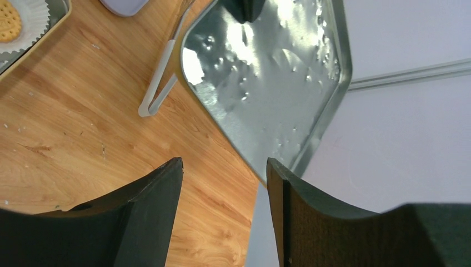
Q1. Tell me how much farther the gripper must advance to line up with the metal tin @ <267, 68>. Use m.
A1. Approx. 0.080 meters.

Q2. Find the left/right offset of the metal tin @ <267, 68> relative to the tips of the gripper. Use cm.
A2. 3.3 centimeters to the right.

